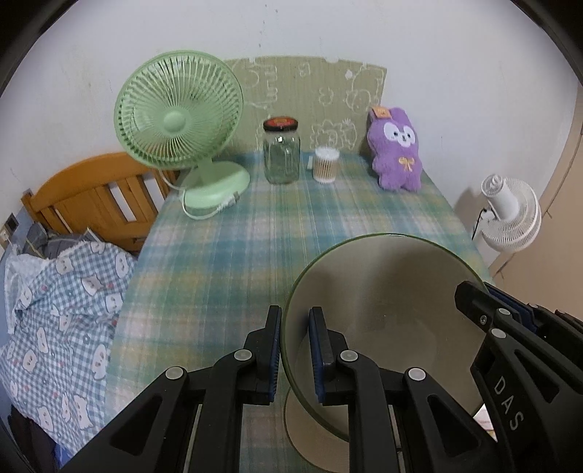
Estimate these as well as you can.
From the surface at (299, 151), how far is the surface at (362, 319)? (Unit: centimeters) 38.9 cm
Please report the distance between the lens and the surface at (141, 155). (Unit: centimeters) 28.7 cm
How far away from the viewer does the surface at (299, 151) sit? (Unit: centimeters) 43.1 cm
Distance of the surface at (214, 330) from camera < 60 cm? Write 1 for yes and 0 for no. 1
Does the surface at (362, 319) lie beyond 7 cm of the camera? Write 1 for yes and 0 for no. 1
Which is further into the scene, the surface at (472, 194) or the surface at (384, 240)? the surface at (472, 194)
